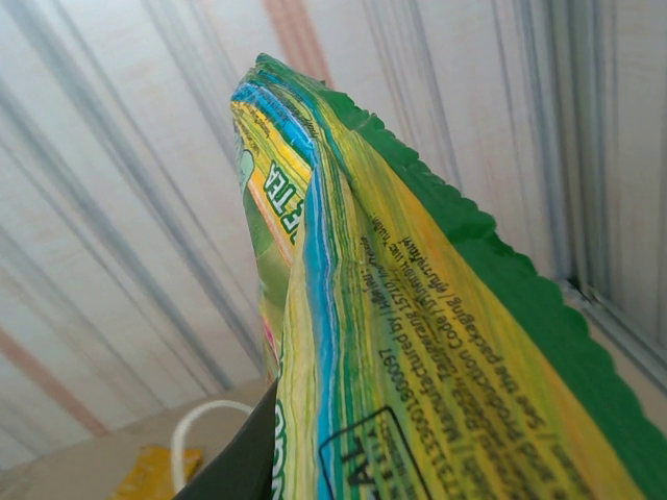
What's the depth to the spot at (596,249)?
23.9 inches
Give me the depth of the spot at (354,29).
19.0 inches
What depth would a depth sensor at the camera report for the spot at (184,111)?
20.2 inches
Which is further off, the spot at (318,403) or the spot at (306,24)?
the spot at (306,24)
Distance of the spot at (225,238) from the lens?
23.8 inches
